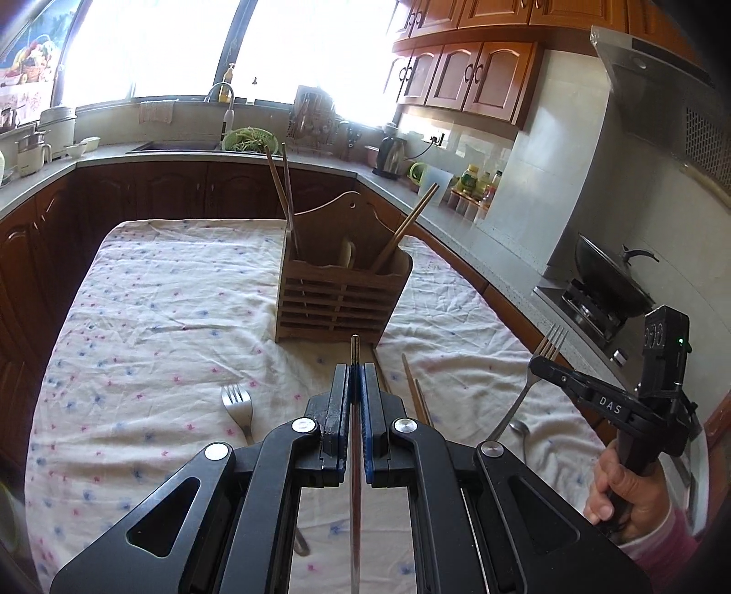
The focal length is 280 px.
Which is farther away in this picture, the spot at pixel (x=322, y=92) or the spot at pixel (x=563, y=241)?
Probably the spot at pixel (x=322, y=92).

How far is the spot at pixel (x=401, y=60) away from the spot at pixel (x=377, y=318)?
187.8 centimetres

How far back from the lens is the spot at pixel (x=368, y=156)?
The depth is 162.9 centimetres.

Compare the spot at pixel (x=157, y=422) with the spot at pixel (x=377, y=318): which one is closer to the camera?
The closer one is the spot at pixel (x=157, y=422).

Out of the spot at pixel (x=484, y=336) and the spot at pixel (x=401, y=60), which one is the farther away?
It's the spot at pixel (x=401, y=60).

